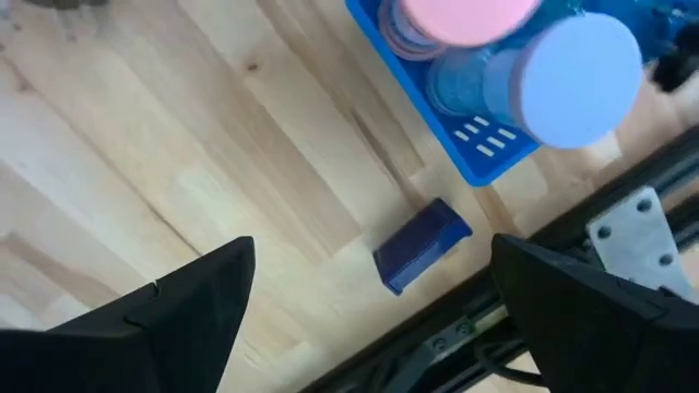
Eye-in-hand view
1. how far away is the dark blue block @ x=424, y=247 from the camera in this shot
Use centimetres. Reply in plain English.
The z-distance from the camera to the dark blue block @ x=424, y=247 is 21.9 cm.
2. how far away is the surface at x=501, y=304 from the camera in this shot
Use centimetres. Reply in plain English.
The z-distance from the camera to the surface at x=501, y=304 is 25.7 cm.
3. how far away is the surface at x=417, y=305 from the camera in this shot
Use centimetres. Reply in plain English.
The z-distance from the camera to the surface at x=417, y=305 is 27.3 cm.
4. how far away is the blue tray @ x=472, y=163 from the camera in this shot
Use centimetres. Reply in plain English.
The z-distance from the camera to the blue tray @ x=472, y=163 is 18.5 cm.
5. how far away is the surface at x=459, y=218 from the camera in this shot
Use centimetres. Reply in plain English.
The z-distance from the camera to the surface at x=459, y=218 is 21.4 cm.
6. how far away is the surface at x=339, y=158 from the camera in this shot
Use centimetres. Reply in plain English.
The z-distance from the camera to the surface at x=339, y=158 is 22.9 cm.
